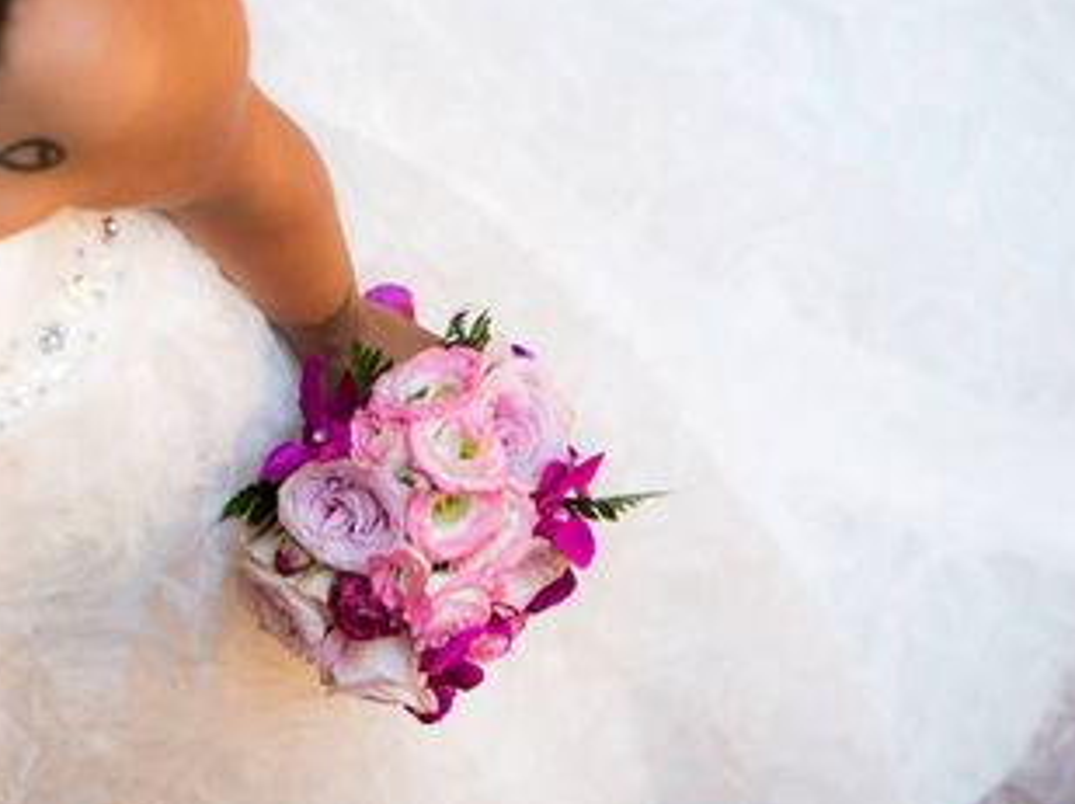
Input: Where along the depth axis is the bridal bouquet @ <419, 516>, counting from the camera?
(a) 1.52 m (b) 0.71 m (c) 0.33 m
Output: a
Input: need distance the surface at <422, 127> to the surface at <67, 408>
(a) 0.16 m (b) 0.30 m
Output: b
Input: Report the depth value at the surface at <67, 408>.
(a) 1.63 m (b) 3.22 m (c) 6.34 m (d) 0.83 m
Output: a
